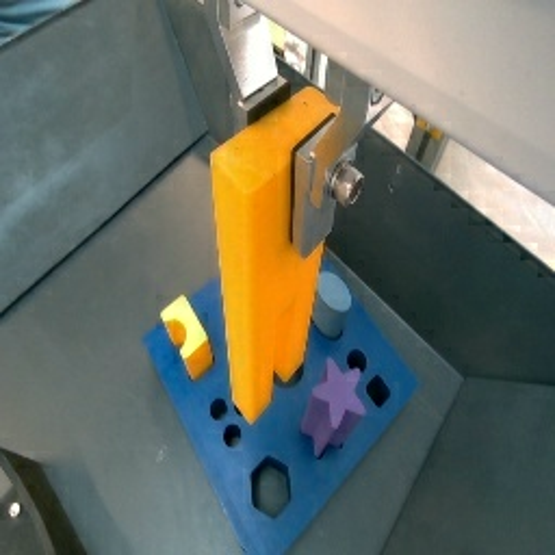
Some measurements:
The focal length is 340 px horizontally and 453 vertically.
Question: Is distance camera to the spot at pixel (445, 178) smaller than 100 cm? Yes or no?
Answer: Yes

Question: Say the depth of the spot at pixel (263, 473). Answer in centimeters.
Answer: 38.1 cm

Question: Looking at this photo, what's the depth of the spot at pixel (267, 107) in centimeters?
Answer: 13.1 cm

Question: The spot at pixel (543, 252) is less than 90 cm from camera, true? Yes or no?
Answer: Yes

